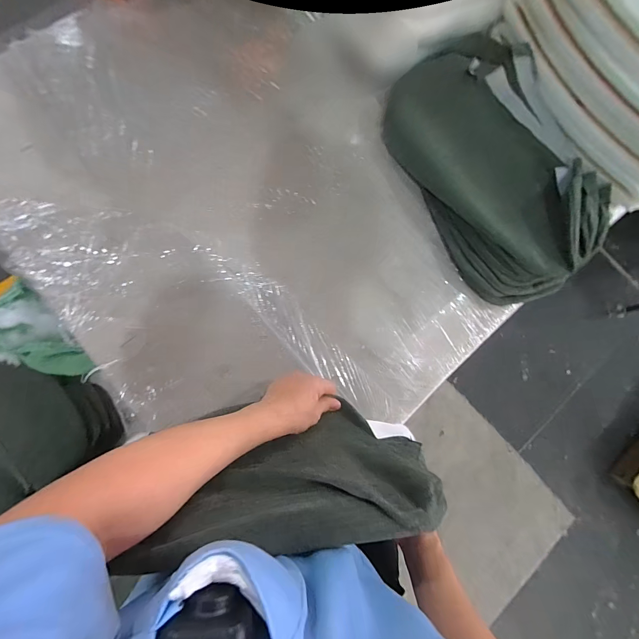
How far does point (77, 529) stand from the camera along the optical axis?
228mm

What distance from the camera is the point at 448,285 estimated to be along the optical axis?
602 mm

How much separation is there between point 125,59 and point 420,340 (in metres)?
0.77

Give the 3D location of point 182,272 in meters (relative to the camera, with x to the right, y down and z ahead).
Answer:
(-0.240, -0.082, 0.556)

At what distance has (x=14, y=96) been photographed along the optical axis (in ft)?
1.91

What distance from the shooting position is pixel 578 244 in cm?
54.1

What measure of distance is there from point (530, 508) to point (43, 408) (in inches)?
68.24

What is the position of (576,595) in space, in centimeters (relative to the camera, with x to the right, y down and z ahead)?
(99.1, 106.4, 122.8)

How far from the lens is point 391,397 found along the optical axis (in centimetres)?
56.4

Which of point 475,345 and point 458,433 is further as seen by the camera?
point 458,433

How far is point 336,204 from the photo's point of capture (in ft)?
1.90

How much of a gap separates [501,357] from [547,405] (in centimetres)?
26.0

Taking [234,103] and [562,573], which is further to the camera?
[562,573]

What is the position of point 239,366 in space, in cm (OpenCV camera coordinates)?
(-13.9, 8.2, 55.2)

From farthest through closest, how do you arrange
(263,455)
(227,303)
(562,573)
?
(562,573), (227,303), (263,455)

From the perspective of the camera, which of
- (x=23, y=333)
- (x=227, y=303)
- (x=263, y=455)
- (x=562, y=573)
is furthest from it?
(x=562, y=573)

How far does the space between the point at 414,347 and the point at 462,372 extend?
1062 millimetres

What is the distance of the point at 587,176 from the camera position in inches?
22.44

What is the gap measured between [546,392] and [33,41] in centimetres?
187.7

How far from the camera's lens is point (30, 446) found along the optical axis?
90.7 cm

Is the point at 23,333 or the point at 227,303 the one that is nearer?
the point at 227,303

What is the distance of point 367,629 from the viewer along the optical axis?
23.4 cm

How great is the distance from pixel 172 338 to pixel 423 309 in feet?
1.49
